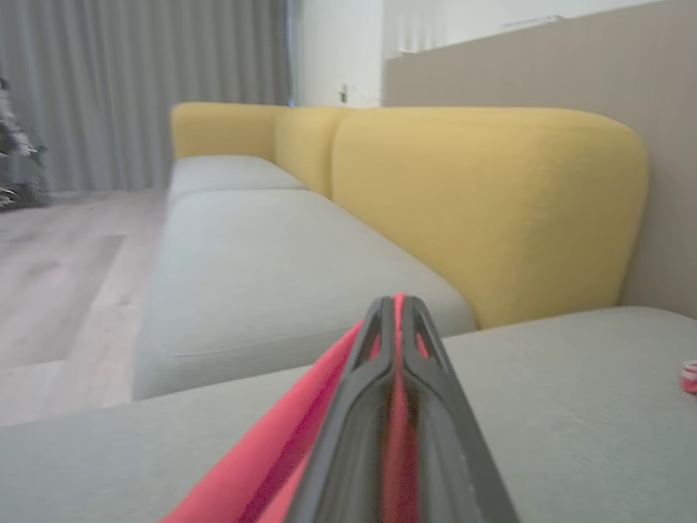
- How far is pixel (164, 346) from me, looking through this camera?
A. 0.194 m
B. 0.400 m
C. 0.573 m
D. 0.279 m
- C.
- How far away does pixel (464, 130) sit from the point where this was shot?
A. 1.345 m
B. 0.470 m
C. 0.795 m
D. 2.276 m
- C.
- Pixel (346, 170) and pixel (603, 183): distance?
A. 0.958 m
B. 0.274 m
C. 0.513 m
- A.
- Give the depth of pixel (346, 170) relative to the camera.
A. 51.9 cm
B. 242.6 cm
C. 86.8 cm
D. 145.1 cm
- D.
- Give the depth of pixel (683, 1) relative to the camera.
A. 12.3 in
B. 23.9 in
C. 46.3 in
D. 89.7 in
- B.
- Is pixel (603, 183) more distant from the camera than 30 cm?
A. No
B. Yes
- B.
